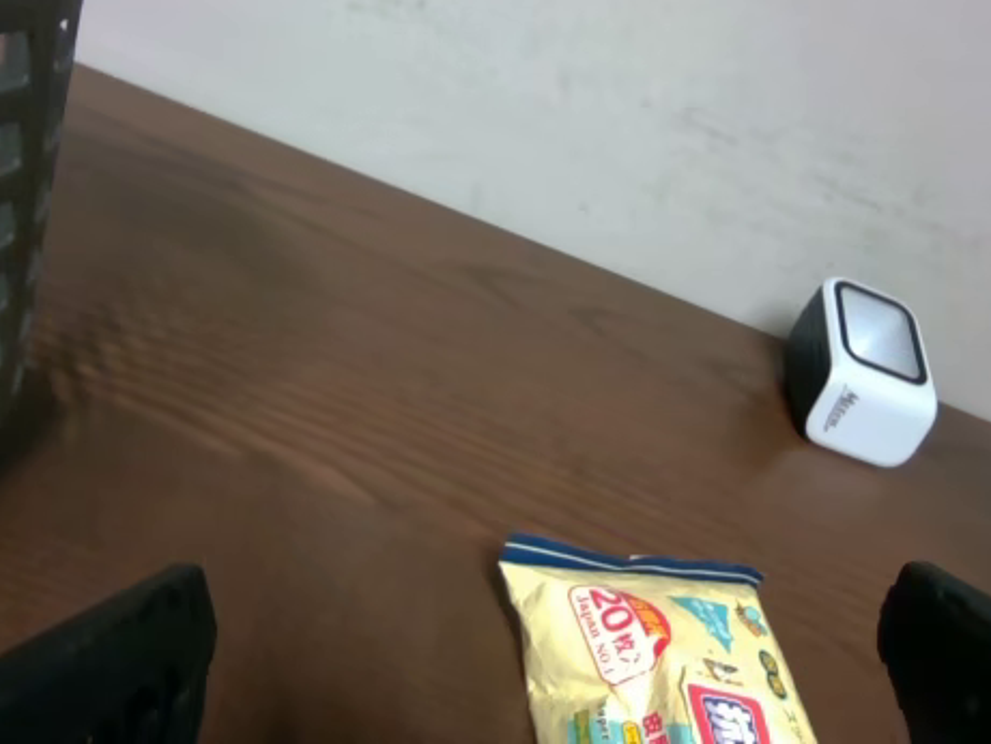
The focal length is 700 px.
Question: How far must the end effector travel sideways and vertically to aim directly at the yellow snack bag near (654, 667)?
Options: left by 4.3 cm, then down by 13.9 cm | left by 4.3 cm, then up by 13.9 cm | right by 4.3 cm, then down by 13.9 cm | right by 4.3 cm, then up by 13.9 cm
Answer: right by 4.3 cm, then down by 13.9 cm

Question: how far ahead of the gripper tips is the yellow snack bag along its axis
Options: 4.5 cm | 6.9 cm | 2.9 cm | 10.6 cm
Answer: 10.6 cm

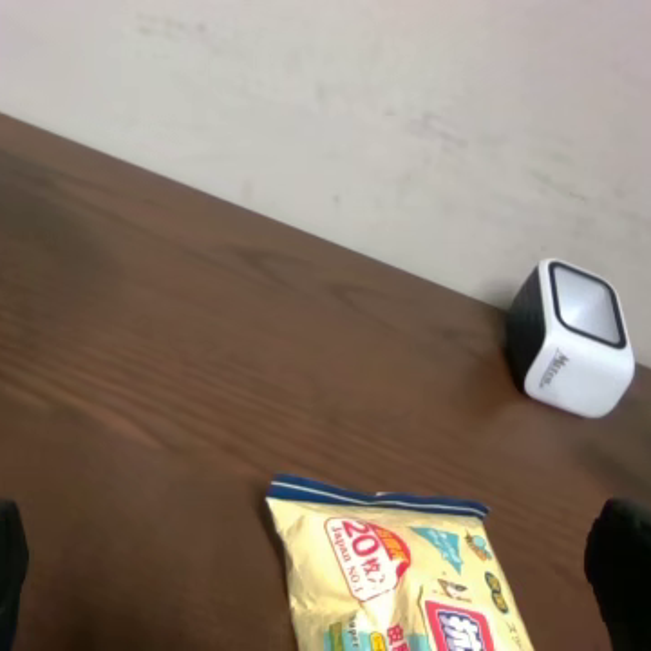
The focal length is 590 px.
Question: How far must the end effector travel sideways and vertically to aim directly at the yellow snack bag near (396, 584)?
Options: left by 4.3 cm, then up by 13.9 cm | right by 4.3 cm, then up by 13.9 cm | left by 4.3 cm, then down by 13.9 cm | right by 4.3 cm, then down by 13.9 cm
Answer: right by 4.3 cm, then down by 13.9 cm

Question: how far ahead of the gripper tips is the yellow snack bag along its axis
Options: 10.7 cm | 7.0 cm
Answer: 10.7 cm

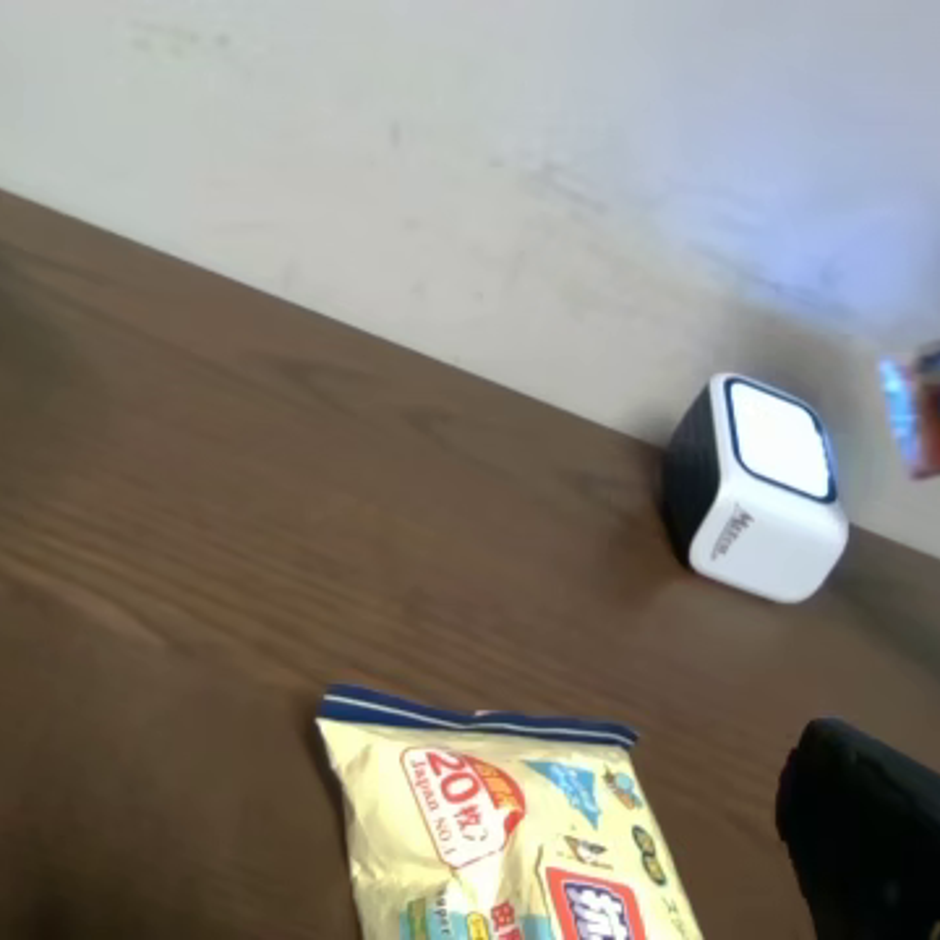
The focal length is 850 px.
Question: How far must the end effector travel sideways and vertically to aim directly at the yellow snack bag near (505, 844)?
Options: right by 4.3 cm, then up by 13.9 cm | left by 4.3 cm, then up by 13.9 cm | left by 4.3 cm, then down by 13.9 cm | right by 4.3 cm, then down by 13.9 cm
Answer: right by 4.3 cm, then down by 13.9 cm

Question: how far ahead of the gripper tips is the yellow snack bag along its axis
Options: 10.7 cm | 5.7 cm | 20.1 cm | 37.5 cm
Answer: 10.7 cm

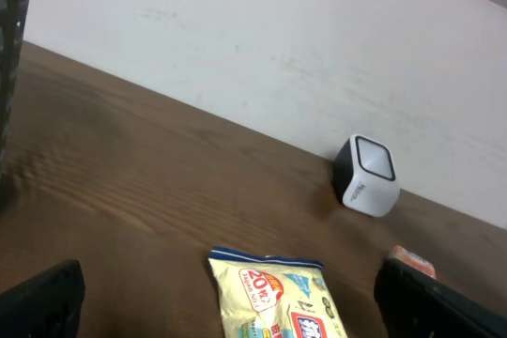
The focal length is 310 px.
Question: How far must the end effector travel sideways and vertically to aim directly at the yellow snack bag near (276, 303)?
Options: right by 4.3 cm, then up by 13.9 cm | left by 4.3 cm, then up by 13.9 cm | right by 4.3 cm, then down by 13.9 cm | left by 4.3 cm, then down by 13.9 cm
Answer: right by 4.3 cm, then down by 13.9 cm

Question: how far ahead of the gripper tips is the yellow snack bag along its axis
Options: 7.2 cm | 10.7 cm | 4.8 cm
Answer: 10.7 cm

